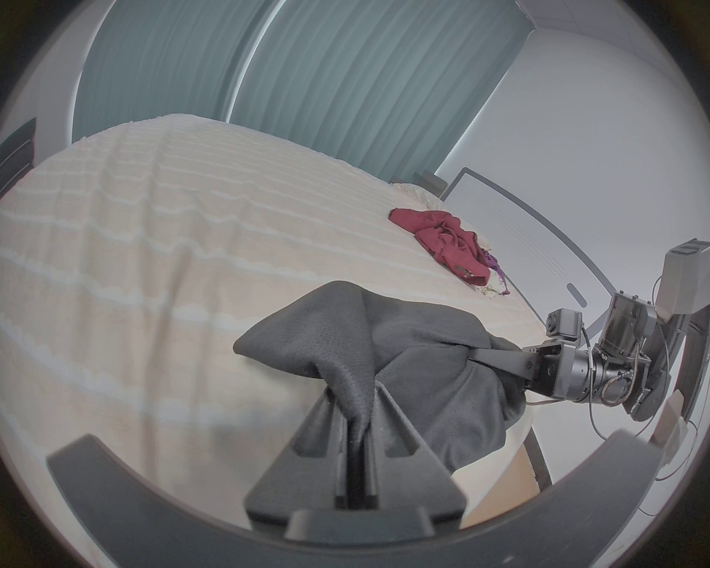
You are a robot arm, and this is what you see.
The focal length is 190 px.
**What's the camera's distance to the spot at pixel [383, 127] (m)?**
Approximately 1.225m.

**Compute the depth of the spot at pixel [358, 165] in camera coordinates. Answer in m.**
Maybe 1.429m.

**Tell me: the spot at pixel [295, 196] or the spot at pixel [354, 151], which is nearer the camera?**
The spot at pixel [295, 196].

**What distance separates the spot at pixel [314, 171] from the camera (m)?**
Looks like 0.597m.

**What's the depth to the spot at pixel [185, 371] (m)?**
0.098m.

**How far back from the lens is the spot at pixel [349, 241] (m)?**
It's 0.344m away.

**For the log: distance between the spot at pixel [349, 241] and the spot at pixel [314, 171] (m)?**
The distance is about 0.420m.

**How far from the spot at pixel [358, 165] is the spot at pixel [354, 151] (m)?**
I'd say 0.124m.

